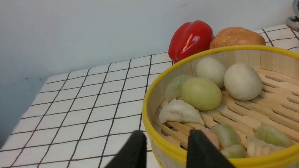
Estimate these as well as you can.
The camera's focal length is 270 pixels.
What's the range from the camera to the steamer located at (282,153)? Tell me briefly.
About 8.6 in.
What's the range from the camera to the point at (169,95)? Tell me briefly.
About 14.9 in.
What's the range from the camera to the point at (105,70)? Tell me briefly.
About 22.6 in.
What's the range from the camera to the point at (152,10)? Tell me briefly.
About 21.0 in.
What's the range from the camera to the point at (125,55)? Tell me briefly.
About 23.2 in.
What's the range from the camera to the point at (279,160)? Tell me briefly.
About 8.5 in.
How far does the point at (10,22) lie from the point of view of this shot? Tell me briefly.
Its depth is about 22.1 in.
Could you work out the distance between the point at (10,22) and the steamer located at (282,153)? Tell me briefly.
Approximately 21.7 in.
